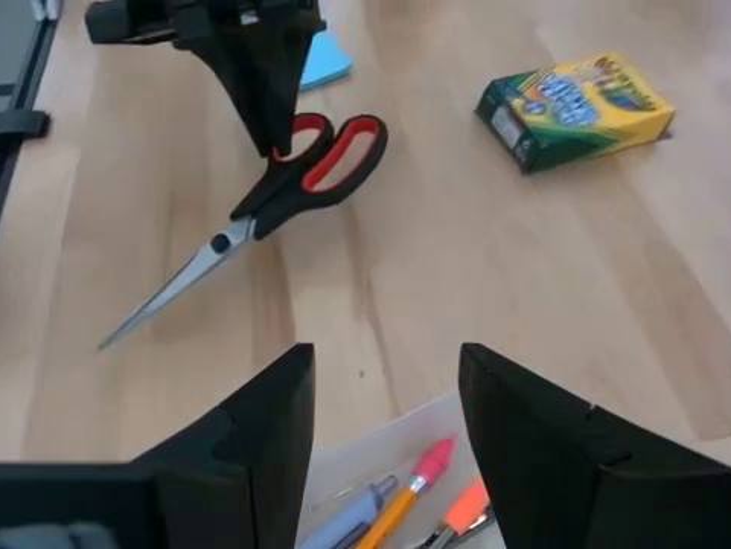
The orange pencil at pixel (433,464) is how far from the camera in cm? around 22.3 cm
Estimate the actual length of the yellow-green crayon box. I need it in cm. around 10.7 cm
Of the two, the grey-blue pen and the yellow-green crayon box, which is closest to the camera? the grey-blue pen
